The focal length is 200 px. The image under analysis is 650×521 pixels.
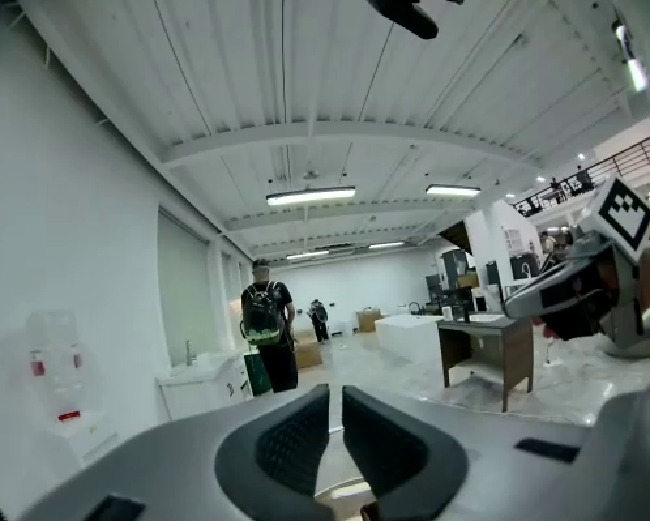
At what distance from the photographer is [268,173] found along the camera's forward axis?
2579 mm

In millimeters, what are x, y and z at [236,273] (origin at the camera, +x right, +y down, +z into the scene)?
(-2125, 279, 4576)

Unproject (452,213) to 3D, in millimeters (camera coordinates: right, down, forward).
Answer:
(3412, -1370, 4761)

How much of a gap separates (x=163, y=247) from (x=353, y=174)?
2732mm

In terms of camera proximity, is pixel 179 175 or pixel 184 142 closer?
pixel 184 142

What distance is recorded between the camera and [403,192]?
372.9 cm

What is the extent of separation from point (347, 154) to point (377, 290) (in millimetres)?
3724

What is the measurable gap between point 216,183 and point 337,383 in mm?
3333

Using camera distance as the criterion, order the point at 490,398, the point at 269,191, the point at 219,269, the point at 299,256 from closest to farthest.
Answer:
1. the point at 490,398
2. the point at 269,191
3. the point at 219,269
4. the point at 299,256

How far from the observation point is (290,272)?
17.507 feet

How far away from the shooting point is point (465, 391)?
4.924ft

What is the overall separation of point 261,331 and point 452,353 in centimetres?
204.1

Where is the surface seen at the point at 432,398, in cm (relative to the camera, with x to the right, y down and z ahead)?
(111.8, 141.8, 156.4)

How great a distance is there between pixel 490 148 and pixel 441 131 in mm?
931

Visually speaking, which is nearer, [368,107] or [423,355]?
[368,107]

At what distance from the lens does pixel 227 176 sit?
244.9 centimetres

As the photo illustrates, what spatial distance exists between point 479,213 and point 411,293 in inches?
116.33

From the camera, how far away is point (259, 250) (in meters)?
5.117

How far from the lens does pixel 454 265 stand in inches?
203.18

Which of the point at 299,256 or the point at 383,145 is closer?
the point at 383,145

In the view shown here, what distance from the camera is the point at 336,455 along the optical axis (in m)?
1.091

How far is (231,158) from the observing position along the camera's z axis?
2.158 metres

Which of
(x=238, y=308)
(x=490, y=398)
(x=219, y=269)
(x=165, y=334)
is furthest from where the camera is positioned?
(x=238, y=308)
